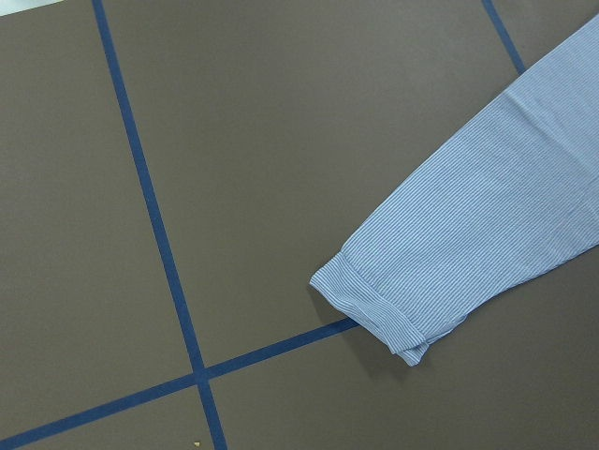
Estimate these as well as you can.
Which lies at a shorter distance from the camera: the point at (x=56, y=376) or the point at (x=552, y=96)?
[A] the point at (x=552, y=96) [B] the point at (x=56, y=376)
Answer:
[B] the point at (x=56, y=376)
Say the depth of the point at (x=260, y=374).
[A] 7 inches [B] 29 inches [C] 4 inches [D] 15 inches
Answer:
[D] 15 inches
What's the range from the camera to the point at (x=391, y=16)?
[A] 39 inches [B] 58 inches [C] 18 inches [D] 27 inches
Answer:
[C] 18 inches
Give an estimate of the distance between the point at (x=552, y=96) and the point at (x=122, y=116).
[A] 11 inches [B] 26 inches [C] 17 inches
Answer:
[C] 17 inches
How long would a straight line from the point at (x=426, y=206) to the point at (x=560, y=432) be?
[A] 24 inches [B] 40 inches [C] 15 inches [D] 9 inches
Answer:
[D] 9 inches
